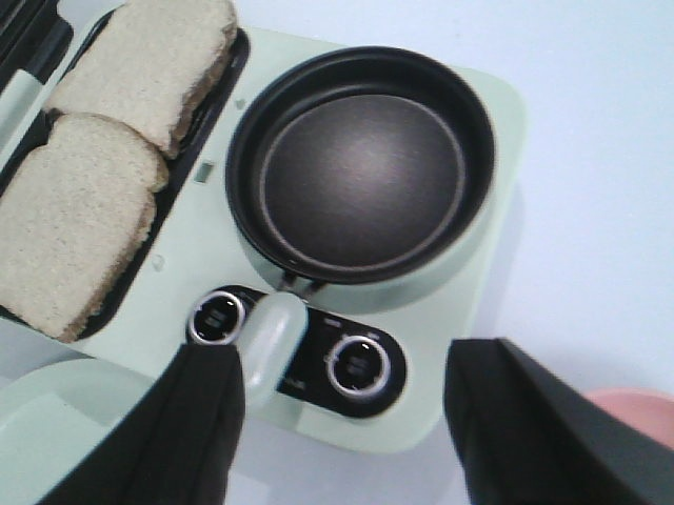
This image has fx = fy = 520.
Prompt: I want to know how far the spot at (451,319) is from the spot at (508,465). I need it in millimeters.
Response: 214 millimeters

Prompt: Let me know the depth of the spot at (451,319). I need it in millimeters.
Response: 285 millimeters

Prompt: Is it the spot at (508,465) or the spot at (24,357) that's closer to the camera?
Response: the spot at (508,465)

Prompt: Range to the spot at (648,236)? I need it in millimeters.
Response: 348 millimeters

Prompt: Given the spot at (191,273) and the spot at (326,438), return the one farther from the camera.
Response: the spot at (191,273)

Prompt: Checking: how far is the spot at (76,423) from my camera right now? I need it in millimeters.
Response: 345 millimeters

